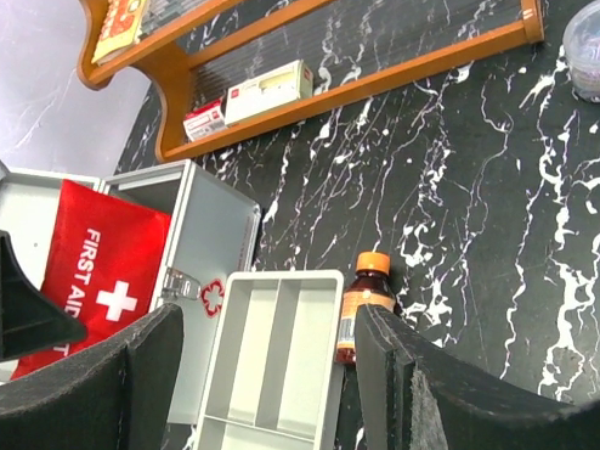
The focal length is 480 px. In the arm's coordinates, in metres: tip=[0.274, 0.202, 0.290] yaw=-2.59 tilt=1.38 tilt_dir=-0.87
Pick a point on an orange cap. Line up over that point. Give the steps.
Orange cap: pixel (369, 260)
Spot straight below the gripper: (500, 410)
Offset right in the image: about -0.075 m
Offset up in the image: about 0.128 m
Image right, in the arm's axes = (cos(yaw), sin(yaw)) = (cos(-2.59), sin(-2.59)) = (-0.852, -0.524)
Image up, in the arm's axes = (-sin(yaw), cos(yaw)) = (0.524, -0.852)
Move = offset right * image right + offset up * image up = -0.075 * (-0.852, -0.524) + 0.128 * (0.524, -0.852) = (0.131, -0.070) m
New position = tip + move = (0.274, 0.202) + (0.131, -0.070) = (0.405, 0.132) m
Length of the move = sqrt(0.131^2 + (-0.070)^2) = 0.149 m
Lined up before moving (within 0.02 m)? 0.149 >= 0.02, so no
